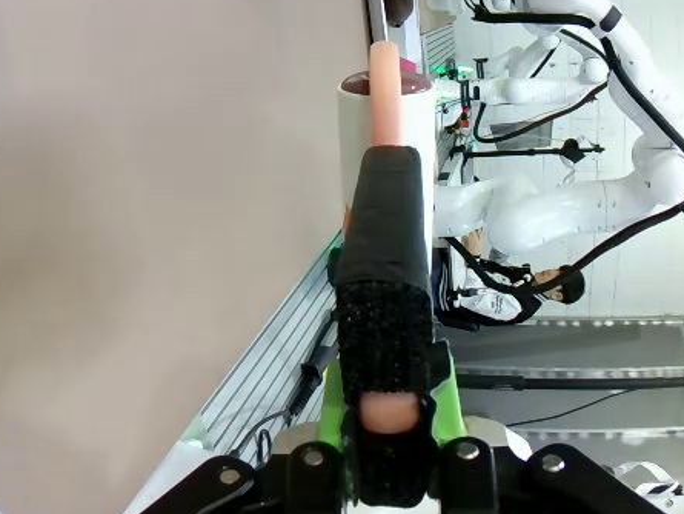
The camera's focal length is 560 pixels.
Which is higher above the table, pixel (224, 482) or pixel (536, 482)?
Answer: pixel (536, 482)
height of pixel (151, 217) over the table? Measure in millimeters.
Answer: 0 millimeters
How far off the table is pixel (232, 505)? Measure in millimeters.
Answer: 192 millimeters
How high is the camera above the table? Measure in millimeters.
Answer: 244 millimeters
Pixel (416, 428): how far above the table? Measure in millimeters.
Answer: 221 millimeters
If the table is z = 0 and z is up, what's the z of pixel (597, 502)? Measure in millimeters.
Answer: 259 millimeters
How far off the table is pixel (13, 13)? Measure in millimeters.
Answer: 0 millimeters
